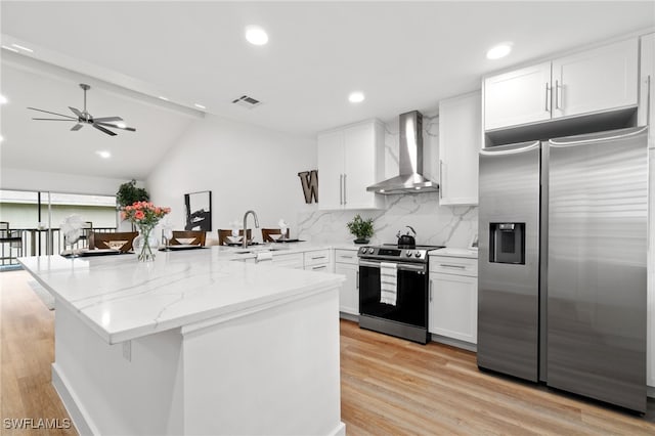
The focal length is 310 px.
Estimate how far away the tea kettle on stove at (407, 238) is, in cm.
330.3
